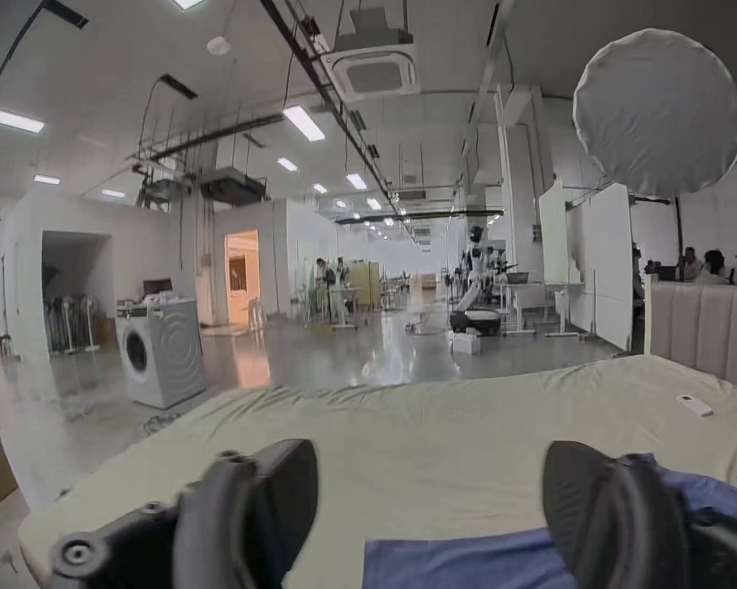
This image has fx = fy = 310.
The actual distance between the spot at (x=629, y=443) and the spot at (x=451, y=56) is close to 6.41 m.
The spot at (x=607, y=250) is at a depth of 2.66 m.
The spot at (x=605, y=207) lies at roughly 2.61 m from the camera.
The camera is separated from the spot at (x=327, y=71) by 3.00 m.
Looking through the camera, the spot at (x=193, y=229) is about 6.74 m away.
From the viewpoint of this photo, the spot at (x=451, y=56) is 4.61 m away.
